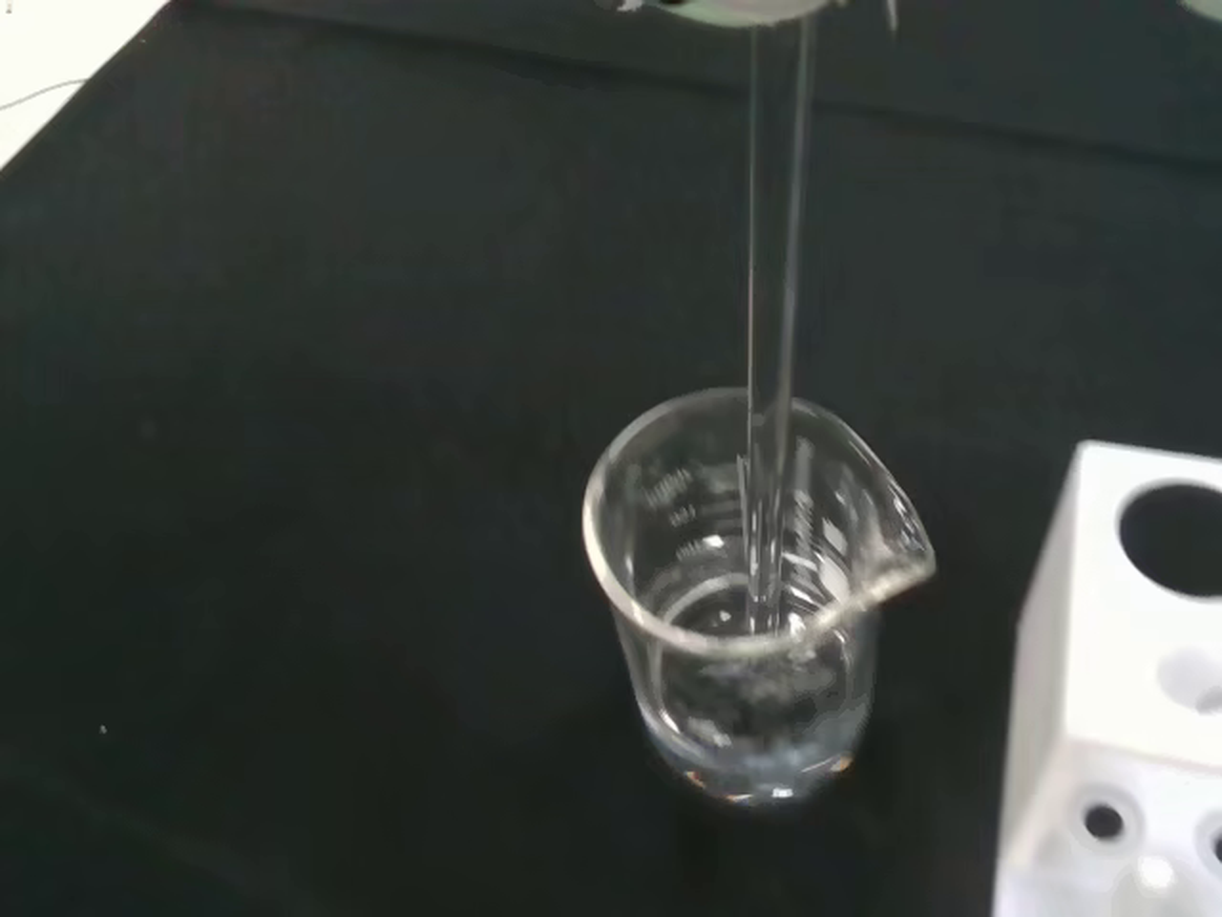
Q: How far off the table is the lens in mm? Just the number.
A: 307
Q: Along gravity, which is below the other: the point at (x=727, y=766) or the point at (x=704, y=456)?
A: point at (x=727, y=766)
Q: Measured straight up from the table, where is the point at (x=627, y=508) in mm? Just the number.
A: 77
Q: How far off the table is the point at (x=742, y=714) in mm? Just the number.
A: 56
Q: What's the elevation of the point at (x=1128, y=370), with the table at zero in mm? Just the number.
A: 0
